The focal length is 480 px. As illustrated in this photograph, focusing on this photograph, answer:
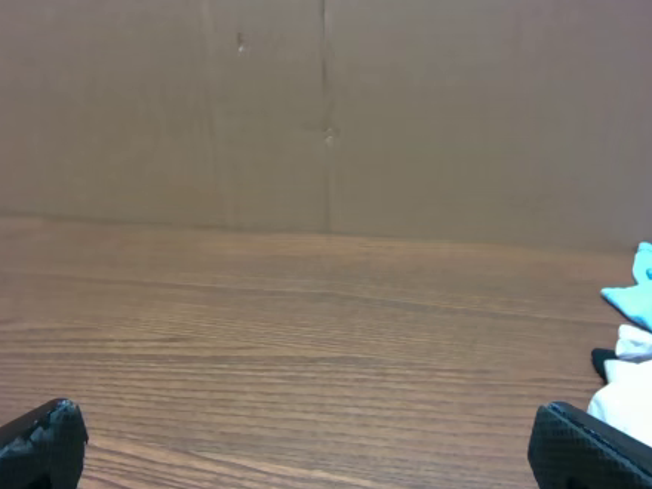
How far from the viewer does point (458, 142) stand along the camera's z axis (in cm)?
57.2

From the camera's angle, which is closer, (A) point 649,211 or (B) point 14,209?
(A) point 649,211

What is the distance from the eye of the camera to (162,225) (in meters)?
0.68

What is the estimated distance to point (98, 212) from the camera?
2.299ft

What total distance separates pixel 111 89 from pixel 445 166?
0.44 m

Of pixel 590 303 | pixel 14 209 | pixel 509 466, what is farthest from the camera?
pixel 14 209

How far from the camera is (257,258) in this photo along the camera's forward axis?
22.90 inches

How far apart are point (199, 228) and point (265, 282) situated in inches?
7.56

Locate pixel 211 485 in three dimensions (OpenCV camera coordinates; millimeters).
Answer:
(-72, 150, 294)

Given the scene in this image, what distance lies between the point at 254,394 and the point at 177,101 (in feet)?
1.33

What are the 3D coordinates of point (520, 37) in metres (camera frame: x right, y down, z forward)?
(0.205, -0.218, 0.515)

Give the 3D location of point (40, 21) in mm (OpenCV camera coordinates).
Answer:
(-360, -282, 590)

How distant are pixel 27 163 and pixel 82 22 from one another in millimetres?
231

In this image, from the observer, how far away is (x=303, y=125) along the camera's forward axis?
1.944ft

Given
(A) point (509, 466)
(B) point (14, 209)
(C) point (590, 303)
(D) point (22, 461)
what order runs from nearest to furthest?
1. (D) point (22, 461)
2. (A) point (509, 466)
3. (C) point (590, 303)
4. (B) point (14, 209)

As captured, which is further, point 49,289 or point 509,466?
point 49,289

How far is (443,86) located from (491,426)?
1.213ft

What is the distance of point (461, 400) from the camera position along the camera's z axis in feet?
1.18

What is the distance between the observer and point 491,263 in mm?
566

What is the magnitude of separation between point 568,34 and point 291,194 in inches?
14.08

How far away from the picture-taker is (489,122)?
556mm

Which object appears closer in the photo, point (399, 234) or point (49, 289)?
point (49, 289)

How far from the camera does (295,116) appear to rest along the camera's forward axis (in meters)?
0.59
